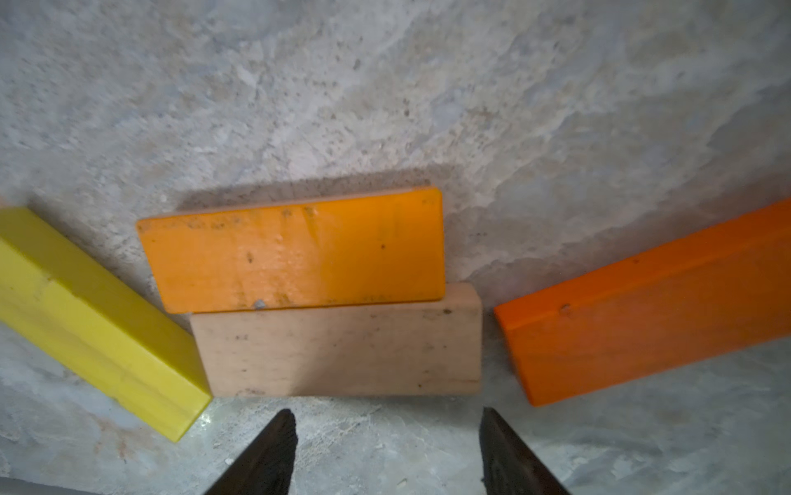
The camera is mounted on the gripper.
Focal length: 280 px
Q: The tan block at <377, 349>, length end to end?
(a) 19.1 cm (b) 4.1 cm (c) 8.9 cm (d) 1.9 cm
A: (c)
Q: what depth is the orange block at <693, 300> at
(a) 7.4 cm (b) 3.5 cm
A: (a)
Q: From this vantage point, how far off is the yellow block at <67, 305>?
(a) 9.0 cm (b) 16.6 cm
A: (a)
